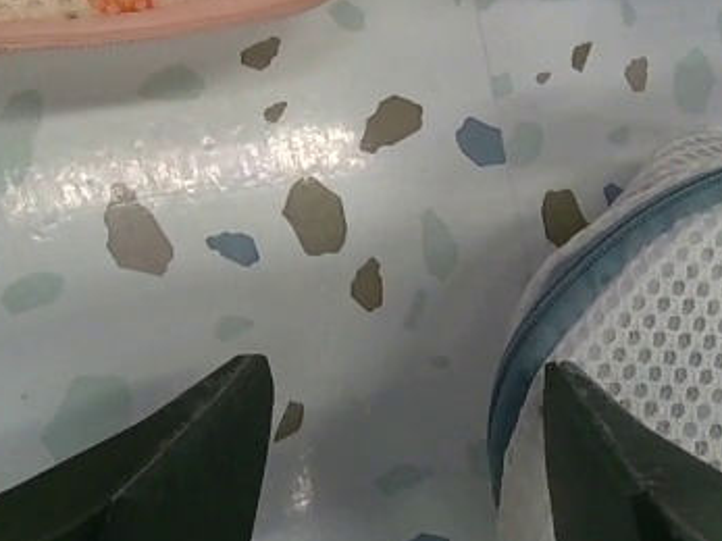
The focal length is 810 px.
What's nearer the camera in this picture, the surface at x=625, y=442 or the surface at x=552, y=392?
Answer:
The surface at x=625, y=442.
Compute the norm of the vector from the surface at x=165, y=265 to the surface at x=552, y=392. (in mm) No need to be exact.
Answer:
90 mm.
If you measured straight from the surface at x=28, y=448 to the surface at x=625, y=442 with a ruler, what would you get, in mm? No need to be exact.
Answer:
124 mm.
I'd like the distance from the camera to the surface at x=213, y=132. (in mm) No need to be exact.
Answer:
185 mm.
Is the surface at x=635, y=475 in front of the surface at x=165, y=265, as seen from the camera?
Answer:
Yes.
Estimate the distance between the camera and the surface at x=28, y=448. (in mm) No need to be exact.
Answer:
171 mm.
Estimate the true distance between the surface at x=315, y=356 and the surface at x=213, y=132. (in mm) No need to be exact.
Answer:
56 mm.
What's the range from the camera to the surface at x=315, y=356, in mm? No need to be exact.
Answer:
193 mm.
